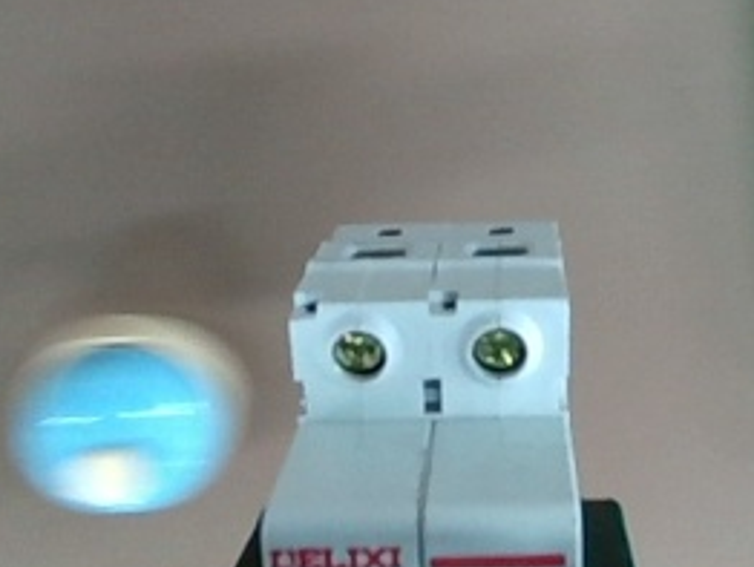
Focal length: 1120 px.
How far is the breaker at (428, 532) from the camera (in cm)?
13.0
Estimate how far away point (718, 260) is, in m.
0.374
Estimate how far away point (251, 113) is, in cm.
33.7
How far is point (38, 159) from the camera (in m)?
0.338
